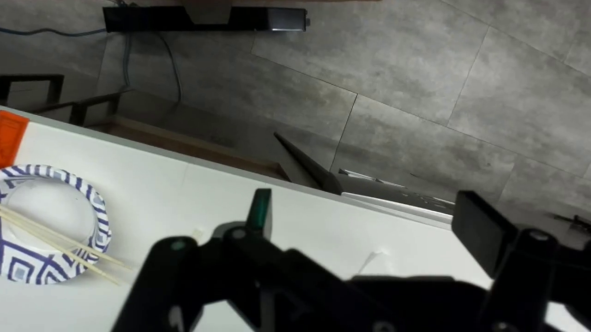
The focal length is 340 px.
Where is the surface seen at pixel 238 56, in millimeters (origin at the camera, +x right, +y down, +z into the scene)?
(-234, -439, 1330)

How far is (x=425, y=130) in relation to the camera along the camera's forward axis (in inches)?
63.99

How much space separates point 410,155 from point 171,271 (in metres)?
1.657

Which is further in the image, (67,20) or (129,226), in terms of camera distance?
(67,20)

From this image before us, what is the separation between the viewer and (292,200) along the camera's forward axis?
1.698ft

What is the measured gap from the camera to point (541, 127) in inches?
70.25

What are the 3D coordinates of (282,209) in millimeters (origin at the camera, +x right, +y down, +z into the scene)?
(-24, 63, 516)

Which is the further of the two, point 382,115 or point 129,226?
point 382,115

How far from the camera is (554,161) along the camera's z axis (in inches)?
73.91

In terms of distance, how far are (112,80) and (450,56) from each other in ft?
4.655

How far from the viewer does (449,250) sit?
2.004 feet

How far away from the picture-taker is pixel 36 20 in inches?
45.03

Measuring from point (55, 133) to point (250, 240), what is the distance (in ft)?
1.395

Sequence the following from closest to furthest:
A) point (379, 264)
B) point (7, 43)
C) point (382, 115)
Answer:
point (379, 264) < point (7, 43) < point (382, 115)

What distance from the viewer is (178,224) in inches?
18.95

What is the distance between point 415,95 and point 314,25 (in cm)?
56.5

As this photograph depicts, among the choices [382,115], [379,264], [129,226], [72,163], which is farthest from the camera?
[382,115]

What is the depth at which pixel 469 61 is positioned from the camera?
1575 millimetres

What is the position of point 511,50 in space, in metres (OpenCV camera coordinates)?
(1.015, -0.558, 1.611)

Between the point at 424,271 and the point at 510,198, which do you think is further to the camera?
the point at 510,198

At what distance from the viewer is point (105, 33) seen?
1.201 m

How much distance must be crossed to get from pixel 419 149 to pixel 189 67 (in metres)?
1.105

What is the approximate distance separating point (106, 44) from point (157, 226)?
1.026 meters
